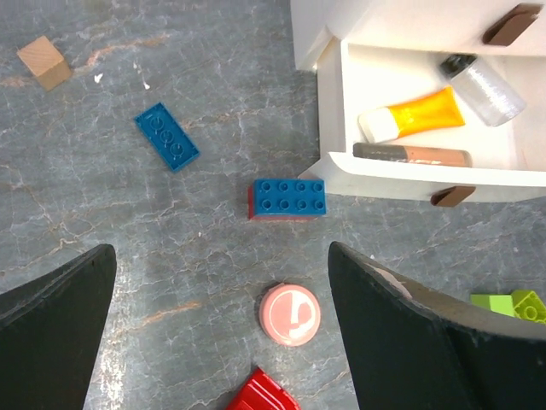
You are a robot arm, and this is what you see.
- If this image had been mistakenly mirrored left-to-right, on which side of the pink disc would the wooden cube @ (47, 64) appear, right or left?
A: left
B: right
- B
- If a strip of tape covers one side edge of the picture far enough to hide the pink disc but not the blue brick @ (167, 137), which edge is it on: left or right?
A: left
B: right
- B
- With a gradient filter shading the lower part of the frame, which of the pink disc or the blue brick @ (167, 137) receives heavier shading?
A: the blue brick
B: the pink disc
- B
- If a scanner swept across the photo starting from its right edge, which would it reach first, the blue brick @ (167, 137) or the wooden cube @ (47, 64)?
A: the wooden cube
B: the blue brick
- B
